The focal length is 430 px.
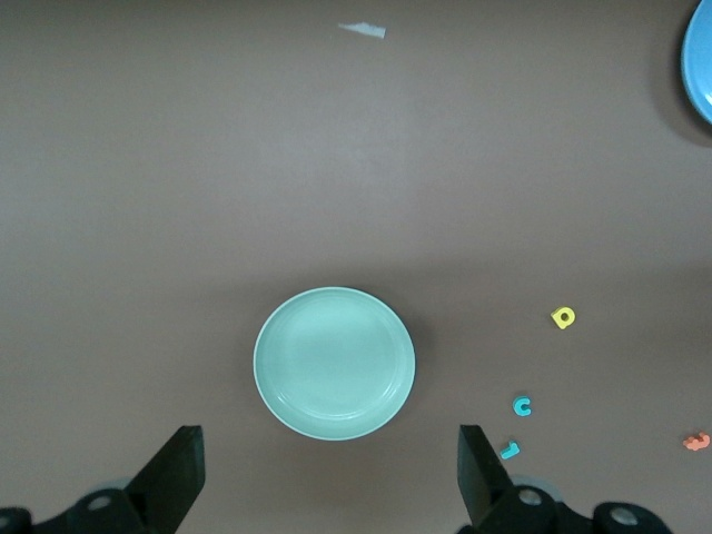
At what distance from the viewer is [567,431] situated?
0.572 metres

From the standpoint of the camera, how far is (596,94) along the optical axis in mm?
506

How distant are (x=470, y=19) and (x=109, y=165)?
1.499 feet

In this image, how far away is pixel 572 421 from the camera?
1.869 ft

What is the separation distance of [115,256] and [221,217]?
0.143 meters

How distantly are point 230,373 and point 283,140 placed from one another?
299 mm

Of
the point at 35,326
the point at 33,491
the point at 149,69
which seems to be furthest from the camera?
the point at 33,491

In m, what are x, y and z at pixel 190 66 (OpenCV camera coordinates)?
(-0.195, -0.239, 0.496)

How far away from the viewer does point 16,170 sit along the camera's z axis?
1.683ft

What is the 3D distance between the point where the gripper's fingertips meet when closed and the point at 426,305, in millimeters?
391

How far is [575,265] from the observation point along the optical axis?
0.537 metres

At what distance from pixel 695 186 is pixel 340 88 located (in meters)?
0.448

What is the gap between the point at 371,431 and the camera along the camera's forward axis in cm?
53.5

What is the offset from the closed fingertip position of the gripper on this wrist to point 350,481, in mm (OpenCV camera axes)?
(-1, 221, 416)

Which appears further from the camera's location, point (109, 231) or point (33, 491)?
point (33, 491)

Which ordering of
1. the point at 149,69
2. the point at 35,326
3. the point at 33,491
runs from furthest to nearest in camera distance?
the point at 33,491 → the point at 35,326 → the point at 149,69

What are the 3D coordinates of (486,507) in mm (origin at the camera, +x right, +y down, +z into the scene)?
(34, 64, 115)

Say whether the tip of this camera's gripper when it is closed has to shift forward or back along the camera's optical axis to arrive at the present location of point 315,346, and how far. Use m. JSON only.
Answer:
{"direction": "forward", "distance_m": 0.380}

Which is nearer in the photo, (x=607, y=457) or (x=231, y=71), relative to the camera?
(x=231, y=71)

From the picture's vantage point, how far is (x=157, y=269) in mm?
533

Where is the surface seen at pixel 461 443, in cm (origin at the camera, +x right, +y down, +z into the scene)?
(3.6, 6.0, 15.0)

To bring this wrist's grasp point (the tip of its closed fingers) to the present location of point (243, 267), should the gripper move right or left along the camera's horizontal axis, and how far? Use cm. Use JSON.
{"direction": "left", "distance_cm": 13.4}

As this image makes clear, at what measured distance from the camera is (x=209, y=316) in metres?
0.543

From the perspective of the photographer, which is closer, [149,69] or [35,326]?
[149,69]

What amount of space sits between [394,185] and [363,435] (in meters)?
0.311

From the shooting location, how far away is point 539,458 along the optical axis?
57.8 centimetres

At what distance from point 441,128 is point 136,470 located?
23.36 inches
